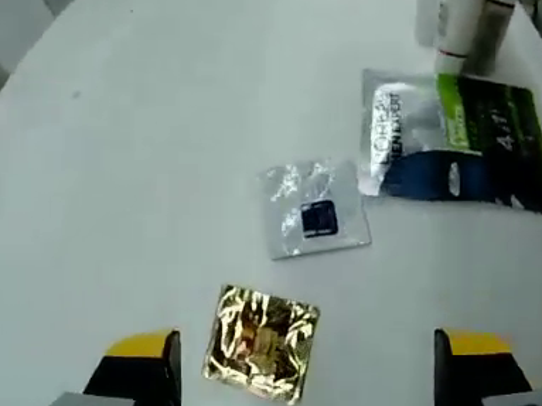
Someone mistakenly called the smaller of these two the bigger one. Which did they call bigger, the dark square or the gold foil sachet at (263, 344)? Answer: The dark square.
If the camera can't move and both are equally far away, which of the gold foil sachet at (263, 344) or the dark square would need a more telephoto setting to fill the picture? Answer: The dark square.
